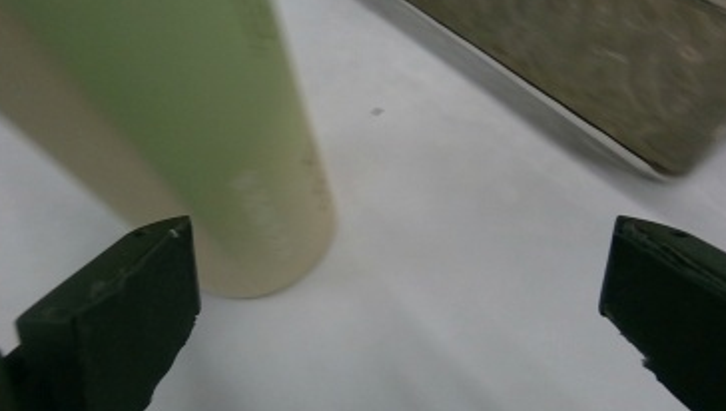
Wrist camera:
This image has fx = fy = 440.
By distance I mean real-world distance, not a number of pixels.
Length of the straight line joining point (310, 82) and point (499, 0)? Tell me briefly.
approx 0.113 m
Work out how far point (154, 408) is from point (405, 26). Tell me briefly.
Roughly 0.249 m in a straight line.
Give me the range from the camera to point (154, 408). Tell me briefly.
Point (154, 408) sits about 0.175 m away.
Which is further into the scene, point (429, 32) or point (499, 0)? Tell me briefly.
It would be point (429, 32).
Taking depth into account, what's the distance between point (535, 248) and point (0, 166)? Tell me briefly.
I'd say 0.301 m.
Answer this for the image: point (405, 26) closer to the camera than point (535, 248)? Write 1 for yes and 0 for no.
0
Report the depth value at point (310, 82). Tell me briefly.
About 0.261 m.
